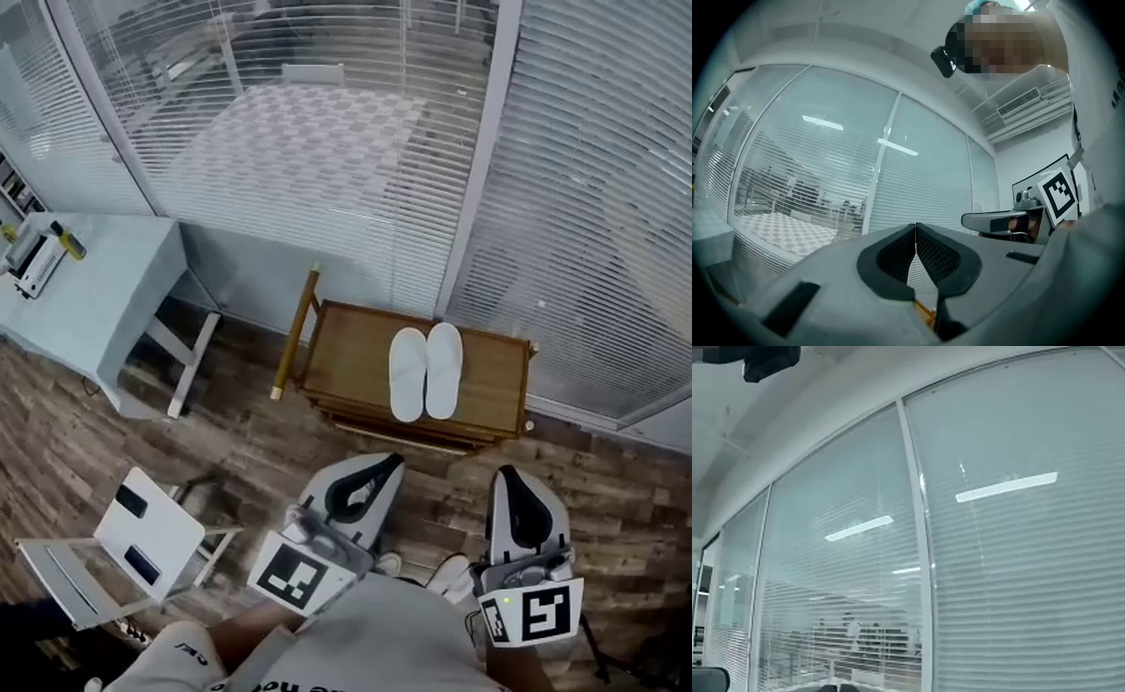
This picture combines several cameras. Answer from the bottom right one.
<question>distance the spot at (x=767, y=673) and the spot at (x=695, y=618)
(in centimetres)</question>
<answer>Somewhere around 200.7cm.</answer>
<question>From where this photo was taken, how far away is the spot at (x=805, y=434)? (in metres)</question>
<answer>About 1.353m from the camera.</answer>
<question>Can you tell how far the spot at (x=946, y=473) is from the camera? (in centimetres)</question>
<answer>Somewhere near 79.1cm.</answer>
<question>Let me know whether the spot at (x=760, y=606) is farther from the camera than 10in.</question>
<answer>yes</answer>
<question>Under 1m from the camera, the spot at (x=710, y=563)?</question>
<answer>no</answer>
